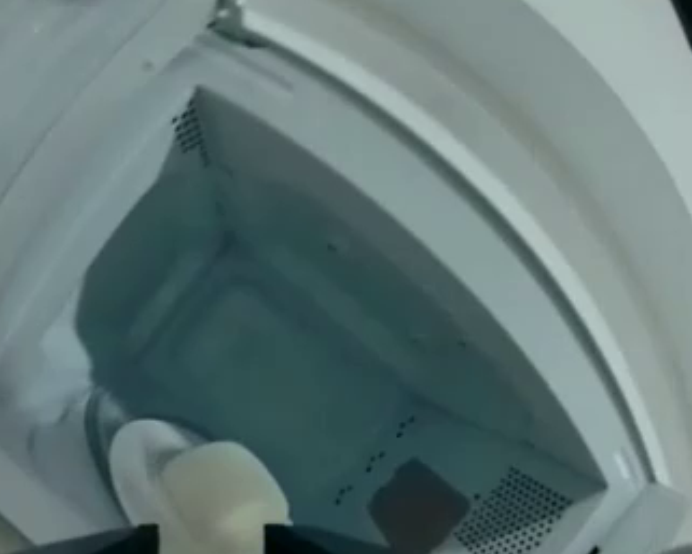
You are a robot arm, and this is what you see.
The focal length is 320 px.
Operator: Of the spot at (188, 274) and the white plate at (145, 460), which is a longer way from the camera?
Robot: The spot at (188, 274)
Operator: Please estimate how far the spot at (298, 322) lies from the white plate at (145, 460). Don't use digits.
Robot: Twenty-three centimetres
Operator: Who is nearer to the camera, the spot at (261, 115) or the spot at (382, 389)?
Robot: The spot at (261, 115)
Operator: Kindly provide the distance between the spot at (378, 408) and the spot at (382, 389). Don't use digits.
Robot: Two centimetres
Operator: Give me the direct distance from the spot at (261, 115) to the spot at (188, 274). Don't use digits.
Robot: Twenty-three centimetres
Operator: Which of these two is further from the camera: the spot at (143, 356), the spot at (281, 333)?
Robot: The spot at (281, 333)
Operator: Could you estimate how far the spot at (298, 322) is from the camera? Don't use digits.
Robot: Thirty-four centimetres
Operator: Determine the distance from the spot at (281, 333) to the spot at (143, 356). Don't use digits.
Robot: Fifteen centimetres
